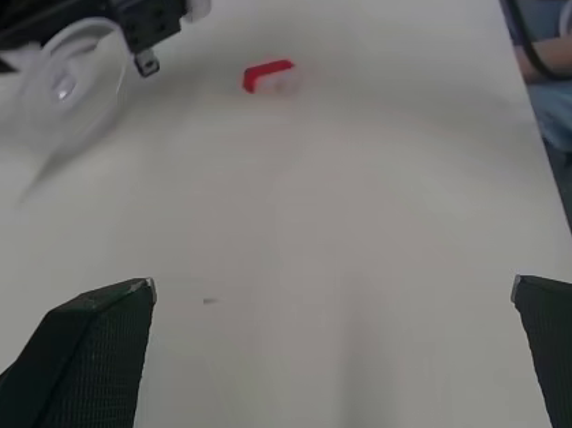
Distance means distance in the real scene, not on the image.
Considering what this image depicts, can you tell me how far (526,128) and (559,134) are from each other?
70.1 centimetres

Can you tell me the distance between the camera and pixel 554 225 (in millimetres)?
285

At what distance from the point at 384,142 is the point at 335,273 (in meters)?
0.115

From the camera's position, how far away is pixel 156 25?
272 millimetres

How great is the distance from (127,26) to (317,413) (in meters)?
0.200

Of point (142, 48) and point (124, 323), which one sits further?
point (142, 48)

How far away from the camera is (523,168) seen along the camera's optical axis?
322 mm

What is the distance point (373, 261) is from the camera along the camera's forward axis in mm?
248

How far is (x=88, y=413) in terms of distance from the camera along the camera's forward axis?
69 millimetres

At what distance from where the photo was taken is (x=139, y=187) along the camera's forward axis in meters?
0.271

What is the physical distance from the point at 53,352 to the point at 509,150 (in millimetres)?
321

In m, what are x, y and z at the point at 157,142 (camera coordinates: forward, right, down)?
(0.300, -0.070, -0.039)

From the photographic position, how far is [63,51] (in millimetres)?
262

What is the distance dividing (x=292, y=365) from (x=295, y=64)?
246 mm

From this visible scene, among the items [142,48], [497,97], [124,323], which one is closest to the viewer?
[124,323]

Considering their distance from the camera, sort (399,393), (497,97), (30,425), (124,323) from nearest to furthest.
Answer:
(30,425), (124,323), (399,393), (497,97)

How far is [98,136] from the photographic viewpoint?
0.299 meters

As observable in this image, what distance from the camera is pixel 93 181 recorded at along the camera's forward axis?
271 mm

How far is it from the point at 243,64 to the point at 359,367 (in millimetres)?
244

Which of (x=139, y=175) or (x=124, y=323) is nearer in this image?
(x=124, y=323)

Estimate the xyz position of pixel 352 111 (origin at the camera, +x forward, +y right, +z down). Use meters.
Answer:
(0.348, 0.043, -0.065)

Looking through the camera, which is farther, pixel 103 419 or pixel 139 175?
pixel 139 175

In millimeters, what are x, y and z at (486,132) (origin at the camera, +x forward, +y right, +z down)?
(348, 129, -52)
